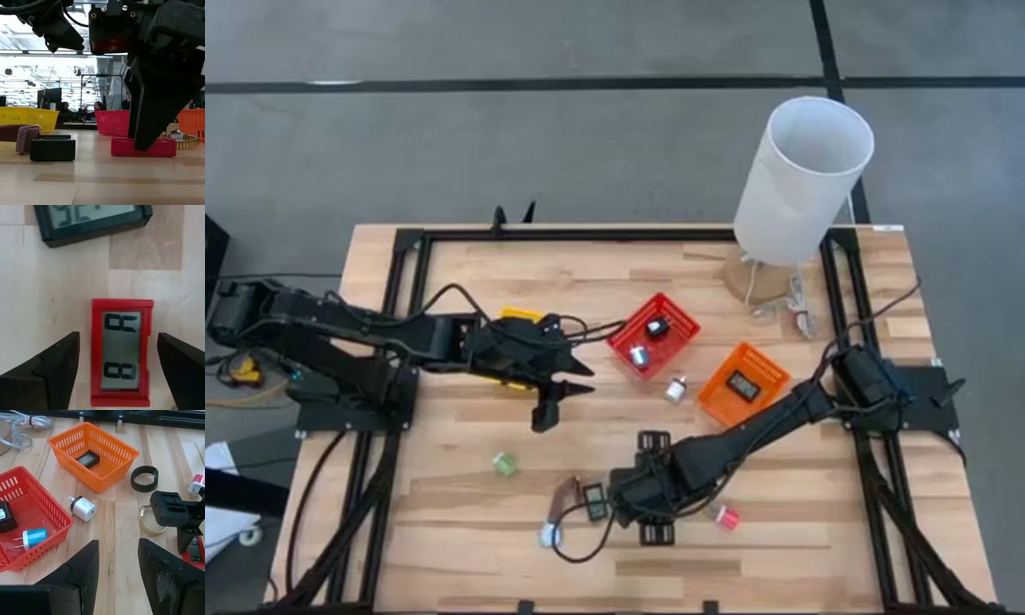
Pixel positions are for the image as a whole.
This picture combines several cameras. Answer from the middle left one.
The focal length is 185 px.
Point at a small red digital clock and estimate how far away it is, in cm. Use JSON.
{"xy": [122, 351], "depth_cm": 10.4}
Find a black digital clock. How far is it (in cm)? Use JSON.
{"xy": [89, 219], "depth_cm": 10.2}
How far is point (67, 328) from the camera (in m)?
0.12
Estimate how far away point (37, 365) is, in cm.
6.6
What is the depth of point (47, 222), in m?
0.10
